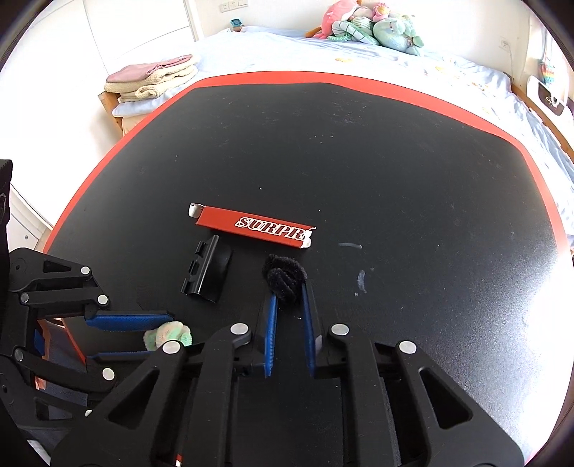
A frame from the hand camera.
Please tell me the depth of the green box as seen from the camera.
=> Green box not visible
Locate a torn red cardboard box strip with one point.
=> 251,226
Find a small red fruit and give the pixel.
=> Not found
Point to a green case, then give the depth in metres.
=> Green case not visible
